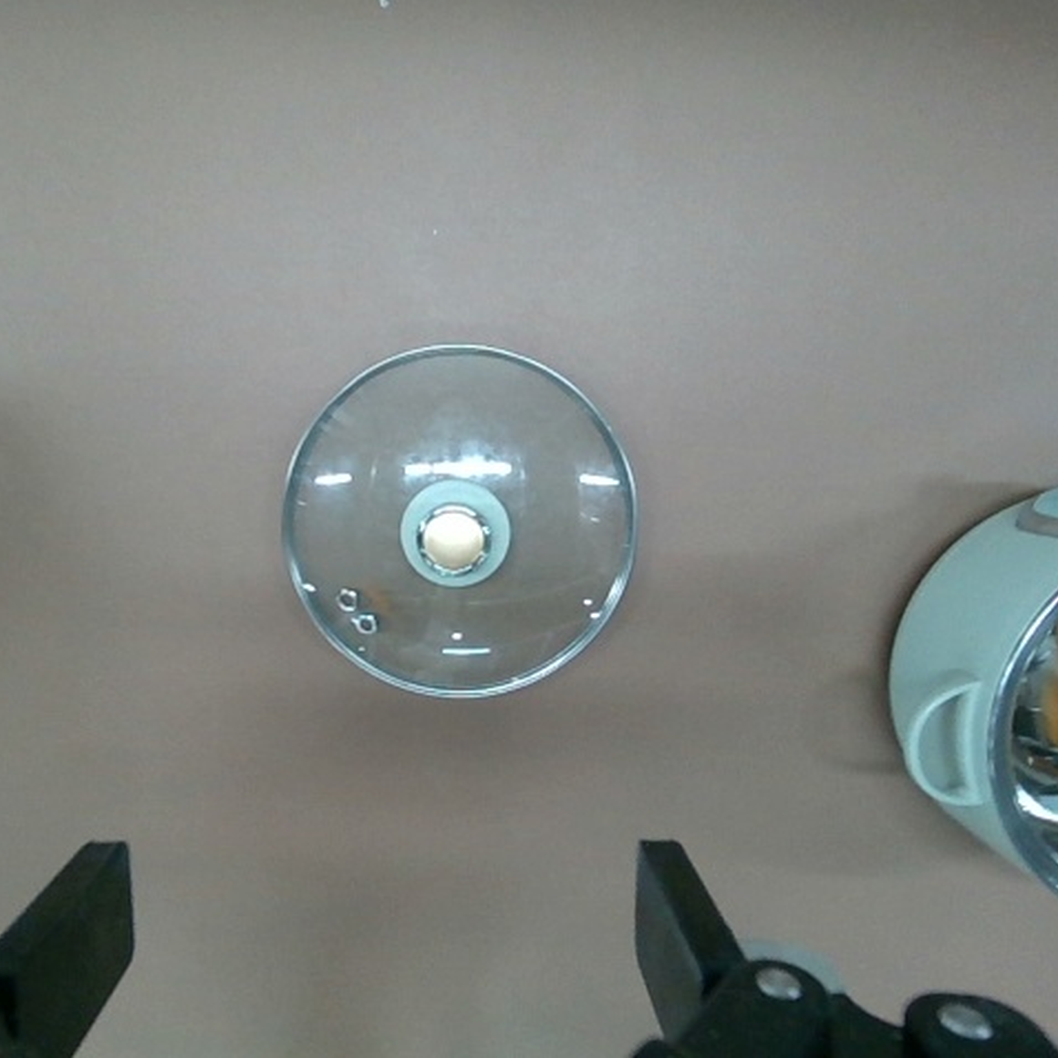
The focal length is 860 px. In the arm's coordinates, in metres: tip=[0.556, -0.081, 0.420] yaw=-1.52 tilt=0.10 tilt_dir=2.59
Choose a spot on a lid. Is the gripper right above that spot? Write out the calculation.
Lid: pixel (461, 521)
Going straight down, the gripper lands at: (459, 527)
Offset right in the picture ≈ 0.001 m
Offset up in the picture ≈ 0.004 m
Picture right, in the arm's axes = (cos(yaw), sin(yaw)) = (cos(-1.52), sin(-1.52)) = (0.051, -0.999)
Picture up, in the arm's axes = (-sin(yaw), cos(yaw)) = (0.999, 0.051)
Move = offset right × picture right + offset up × picture up = 0.001 × (0.051, -0.999) + 0.004 × (0.999, 0.051) = (0.004, -0.001) m
Target = tip + move = (0.556, -0.081) + (0.004, -0.001) = (0.560, -0.082) m
Distance to move = √(0.004² + (-0.001)²) = 0.004 m
Lined up (within 0.02 m)? 0.004 < 0.02, so yes
